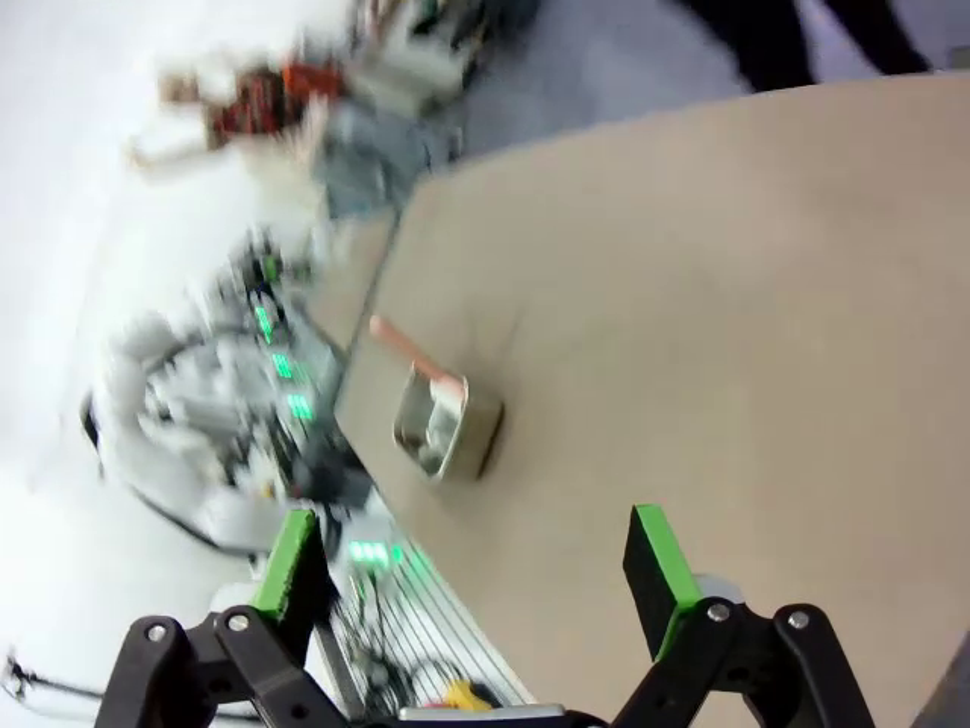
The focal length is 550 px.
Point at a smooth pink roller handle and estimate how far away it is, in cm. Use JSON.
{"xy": [385, 332], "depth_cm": 62.2}
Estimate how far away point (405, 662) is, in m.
0.94
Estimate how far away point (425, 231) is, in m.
1.05
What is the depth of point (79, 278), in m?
3.20
